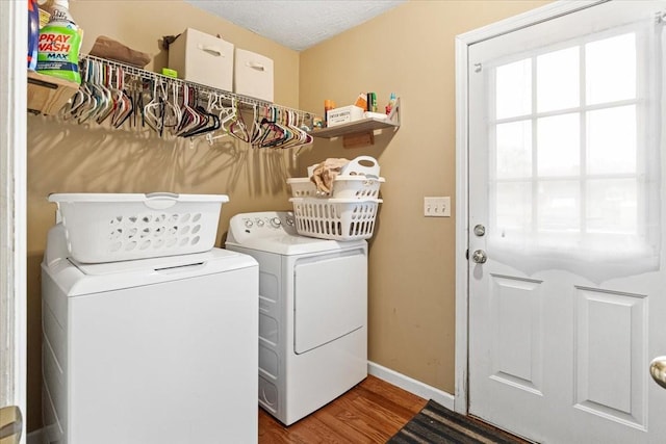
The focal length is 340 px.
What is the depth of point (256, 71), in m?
2.021
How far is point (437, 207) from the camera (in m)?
1.991
